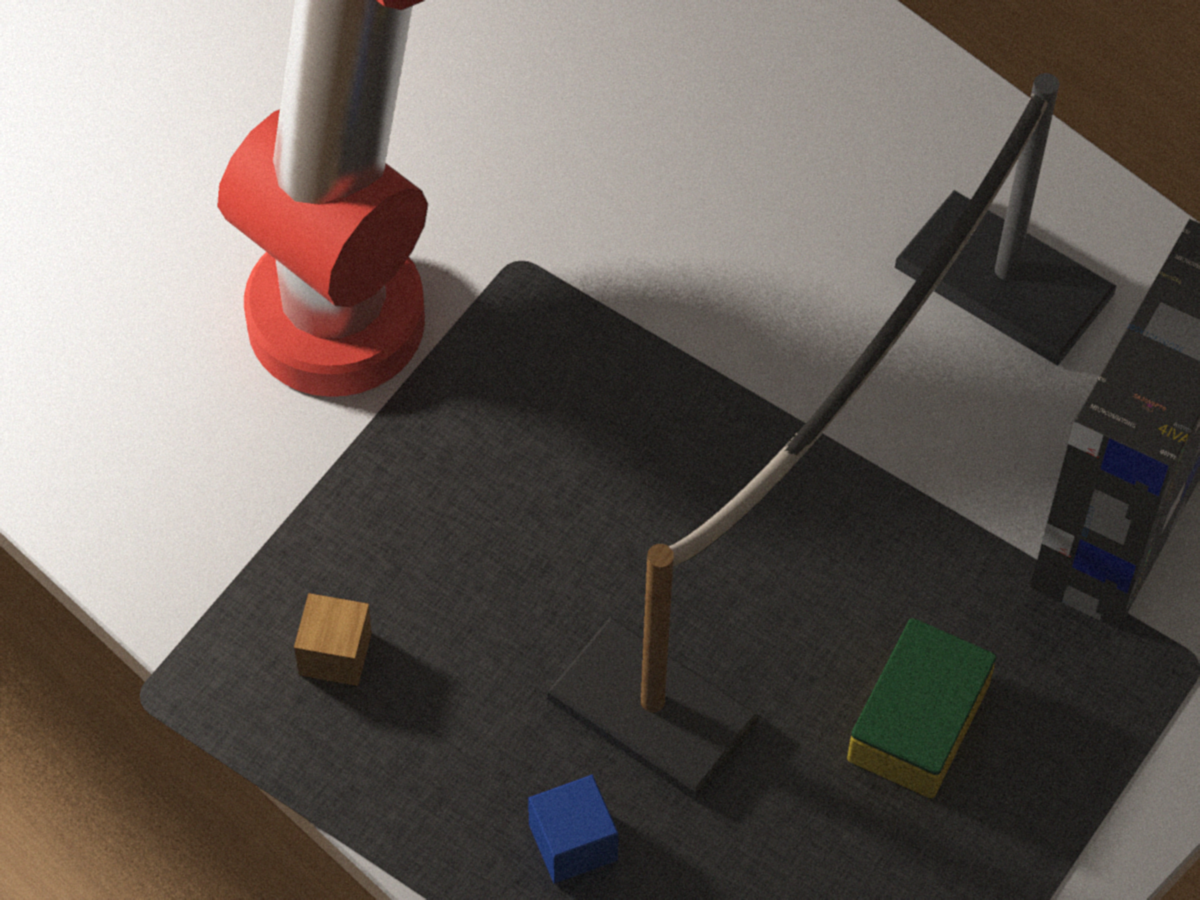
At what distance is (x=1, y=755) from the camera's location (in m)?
2.595

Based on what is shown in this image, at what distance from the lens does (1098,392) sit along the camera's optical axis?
179.2 cm

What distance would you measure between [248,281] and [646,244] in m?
0.264

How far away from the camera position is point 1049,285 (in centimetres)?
205.0

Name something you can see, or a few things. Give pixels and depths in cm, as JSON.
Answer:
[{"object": "cube", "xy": [573, 829], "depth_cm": 182.4}, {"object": "box", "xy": [1130, 451], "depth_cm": 177.7}]

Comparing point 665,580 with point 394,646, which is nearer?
point 665,580

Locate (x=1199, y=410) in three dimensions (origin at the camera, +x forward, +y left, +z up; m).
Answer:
(1.786, -0.340, 0.022)

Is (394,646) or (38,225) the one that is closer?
(394,646)

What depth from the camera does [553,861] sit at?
1821 millimetres

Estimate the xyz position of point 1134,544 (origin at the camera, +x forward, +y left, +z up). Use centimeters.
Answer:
(185.2, -31.4, -5.5)

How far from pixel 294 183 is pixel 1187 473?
0.561m

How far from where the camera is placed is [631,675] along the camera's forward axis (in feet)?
6.244

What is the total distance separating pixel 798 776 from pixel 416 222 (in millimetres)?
410

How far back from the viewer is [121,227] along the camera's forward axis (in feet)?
6.845

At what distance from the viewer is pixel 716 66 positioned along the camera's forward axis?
215.9cm

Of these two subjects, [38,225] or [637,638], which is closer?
[637,638]

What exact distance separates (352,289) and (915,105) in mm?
448

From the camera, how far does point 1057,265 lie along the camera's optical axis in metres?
2.058
